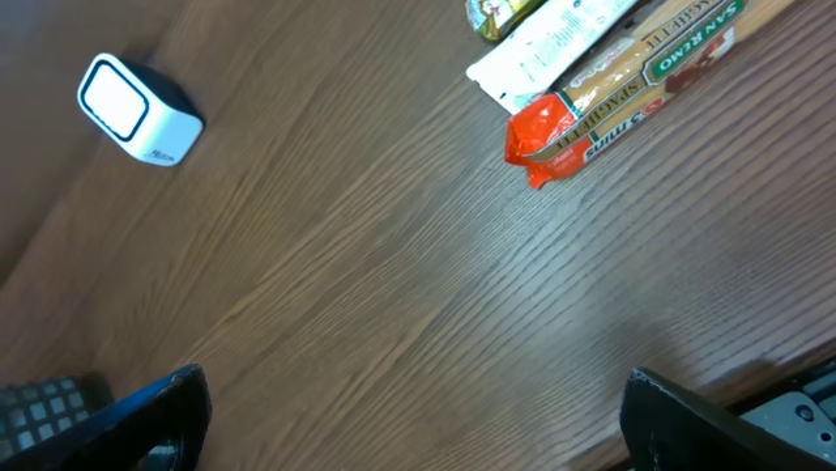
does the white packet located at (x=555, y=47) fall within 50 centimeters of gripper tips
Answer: yes
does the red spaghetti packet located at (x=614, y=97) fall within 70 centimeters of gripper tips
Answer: yes
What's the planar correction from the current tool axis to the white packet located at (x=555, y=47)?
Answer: 11.5 centimeters right / 6.6 centimeters up
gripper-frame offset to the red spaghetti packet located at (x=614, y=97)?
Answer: 14.6 centimeters right / 3.4 centimeters up / 25.3 centimeters forward
